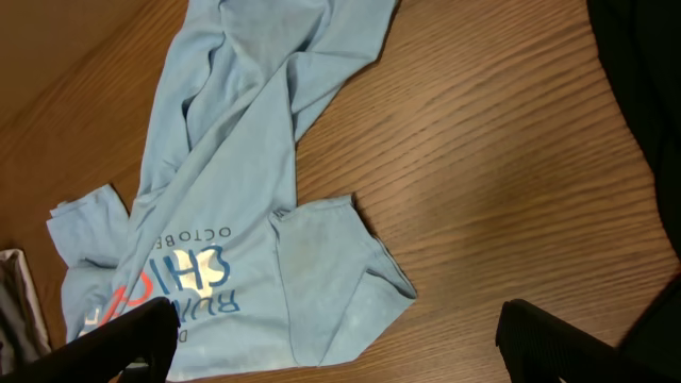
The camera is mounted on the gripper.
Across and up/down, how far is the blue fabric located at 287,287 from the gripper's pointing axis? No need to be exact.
left: 0.06 metres; down: 0.19 metres
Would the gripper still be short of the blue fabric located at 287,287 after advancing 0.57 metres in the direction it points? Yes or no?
no
